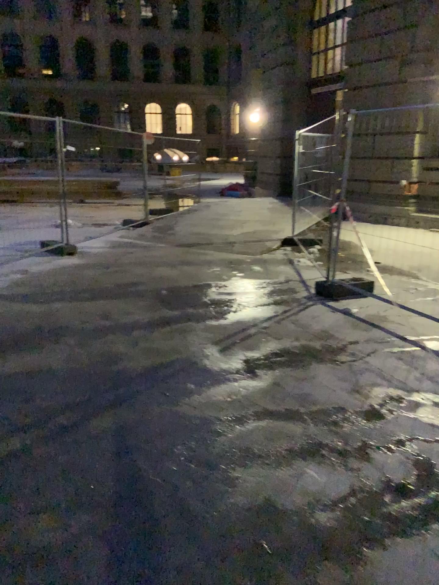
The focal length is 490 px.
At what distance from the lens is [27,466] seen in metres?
2.35

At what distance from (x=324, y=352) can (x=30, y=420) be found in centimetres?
220

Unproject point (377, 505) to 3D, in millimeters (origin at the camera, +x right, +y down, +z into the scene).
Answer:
(704, 972, 2156)

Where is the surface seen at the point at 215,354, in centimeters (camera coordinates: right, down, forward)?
(-3, 53, 377)

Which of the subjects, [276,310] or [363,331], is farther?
[276,310]

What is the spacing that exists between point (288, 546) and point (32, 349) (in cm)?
255

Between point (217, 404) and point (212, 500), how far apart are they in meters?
0.88

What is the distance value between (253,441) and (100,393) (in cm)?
107

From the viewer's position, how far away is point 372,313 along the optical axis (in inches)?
189

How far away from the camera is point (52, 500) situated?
6.97 feet

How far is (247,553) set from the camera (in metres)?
1.87

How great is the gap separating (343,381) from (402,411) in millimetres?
474

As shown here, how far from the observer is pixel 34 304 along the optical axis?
480 centimetres

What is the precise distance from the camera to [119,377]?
10.9ft

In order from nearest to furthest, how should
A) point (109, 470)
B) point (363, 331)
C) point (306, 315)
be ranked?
point (109, 470) < point (363, 331) < point (306, 315)

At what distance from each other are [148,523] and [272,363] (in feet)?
5.90

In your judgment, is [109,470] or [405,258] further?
[405,258]

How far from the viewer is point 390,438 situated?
267cm

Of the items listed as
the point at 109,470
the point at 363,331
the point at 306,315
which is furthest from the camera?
the point at 306,315

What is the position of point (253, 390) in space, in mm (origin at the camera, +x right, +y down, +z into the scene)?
(231, 688, 3191)

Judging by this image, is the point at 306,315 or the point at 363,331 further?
the point at 306,315

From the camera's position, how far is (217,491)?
7.25 ft

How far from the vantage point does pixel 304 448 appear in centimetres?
257
